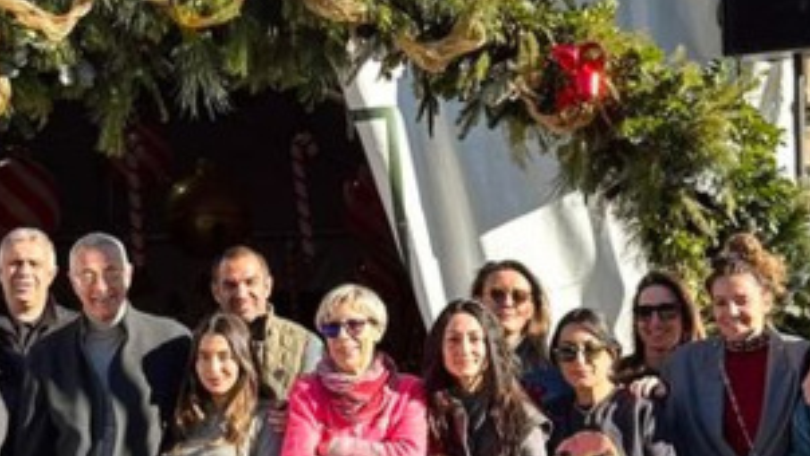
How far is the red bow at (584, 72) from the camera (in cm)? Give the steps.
Edges: (579, 42), (579, 109)
True span ≈ 22.8 cm
Span in pixels = 109 − 42 = 67 px
Focal length ≈ 1480 px
Depth = focal length × true span / span in pixels = 1480 × 22.8 / 67 = 503.6 cm
